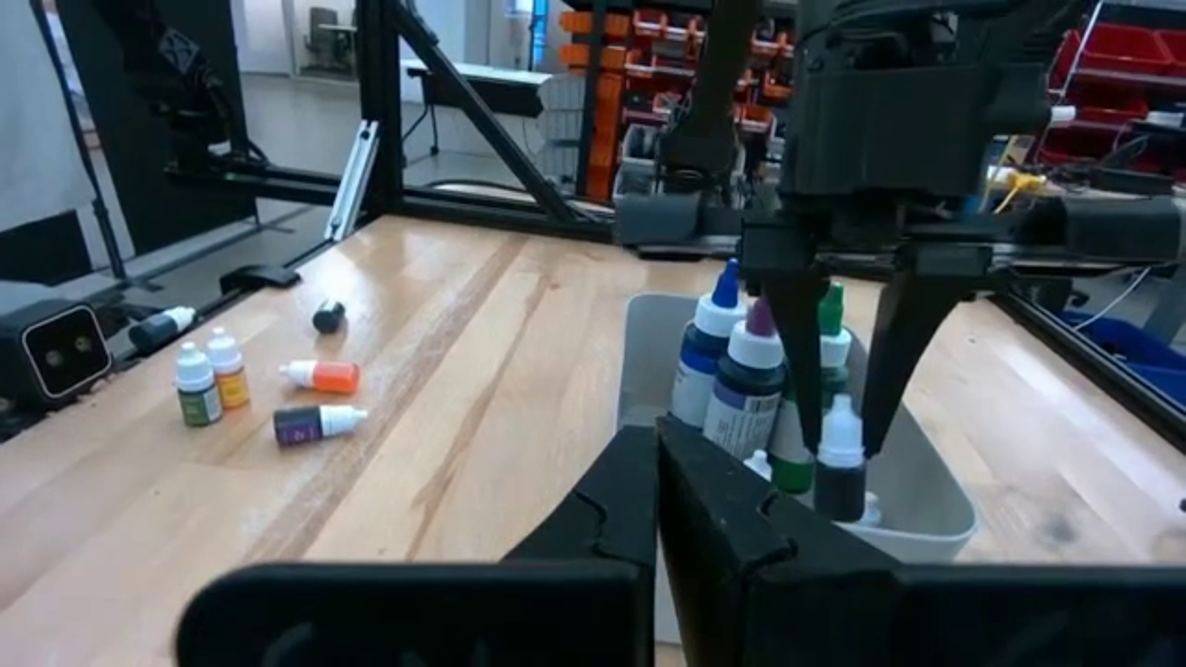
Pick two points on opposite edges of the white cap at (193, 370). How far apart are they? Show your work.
True size ≈ 2.7 cm
Endpoints: (193, 343), (193, 391)
Apparent size = 391 - 343 = 48 px
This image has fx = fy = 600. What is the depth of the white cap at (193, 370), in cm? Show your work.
Depth = focal length · true size / apparent size = 600 · 2.7 / 48 = 33.8 cm
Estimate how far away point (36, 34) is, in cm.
175.0
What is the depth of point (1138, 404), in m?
0.471
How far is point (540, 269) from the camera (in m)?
0.617
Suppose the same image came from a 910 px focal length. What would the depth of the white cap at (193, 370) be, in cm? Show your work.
Depth = focal length · true size / apparent size = 910 · 2.7 / 48 = 51.2 cm
